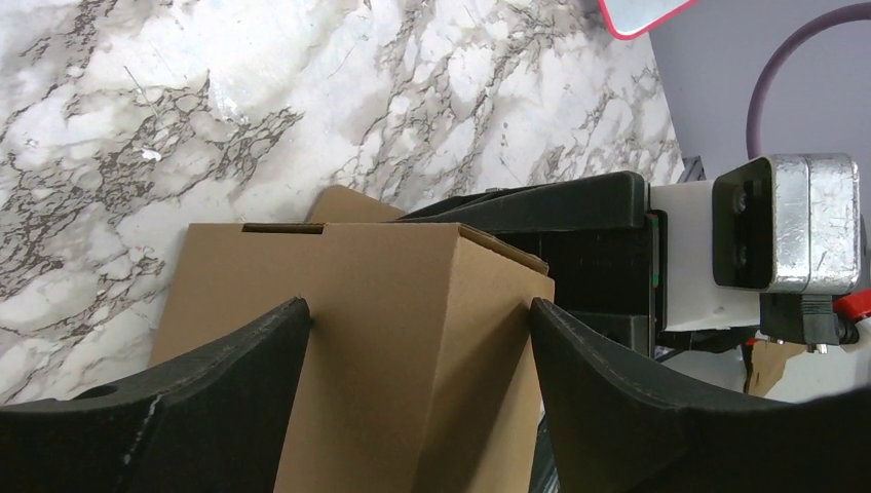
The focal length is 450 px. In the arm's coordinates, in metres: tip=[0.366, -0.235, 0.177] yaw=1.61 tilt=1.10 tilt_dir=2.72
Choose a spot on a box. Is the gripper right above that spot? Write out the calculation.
Box: pixel (415, 415)
Spot straight below the gripper: (418, 307)
Gap right in the picture ~ -0.018 m
Gap up in the picture ~ -0.026 m
Picture right, in the arm's axes = (cos(yaw), sin(yaw)) = (cos(1.61), sin(1.61)) = (-0.039, 0.999)
Picture up, in the arm's axes = (-sin(yaw), cos(yaw)) = (-0.999, -0.039)
Move = gap right * picture right + gap up * picture up = -0.018 * (-0.039, 0.999) + (-0.026) * (-0.999, -0.039) = (0.027, -0.017) m
Target = tip + move = (0.366, -0.235) + (0.027, -0.017) = (0.393, -0.252) m
Distance to move = sqrt(0.027**2 + (-0.017)**2) = 0.032 m
Lined up (within 0.02 m)? 0.032 >= 0.02, so no
